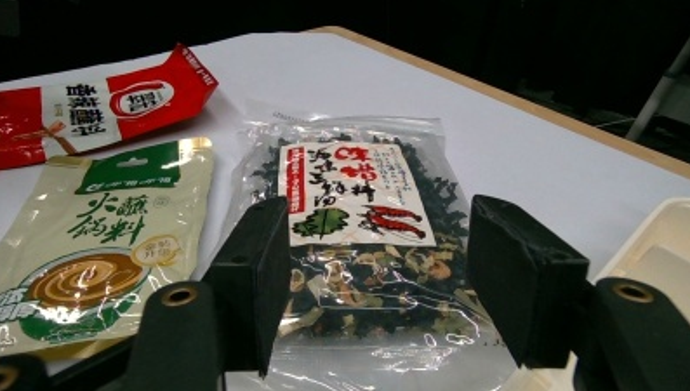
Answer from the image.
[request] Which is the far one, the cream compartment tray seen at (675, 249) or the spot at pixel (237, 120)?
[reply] It's the spot at pixel (237, 120).
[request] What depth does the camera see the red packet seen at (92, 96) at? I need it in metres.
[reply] The camera is 0.390 metres from the red packet seen at (92, 96).
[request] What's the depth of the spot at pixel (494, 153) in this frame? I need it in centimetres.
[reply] 35.4 centimetres, roughly.
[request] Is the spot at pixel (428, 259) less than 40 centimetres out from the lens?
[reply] yep
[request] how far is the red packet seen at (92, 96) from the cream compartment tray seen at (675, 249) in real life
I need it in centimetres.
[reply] Around 50.6 centimetres, point to point.
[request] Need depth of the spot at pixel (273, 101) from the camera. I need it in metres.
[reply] I'd estimate 0.413 metres.
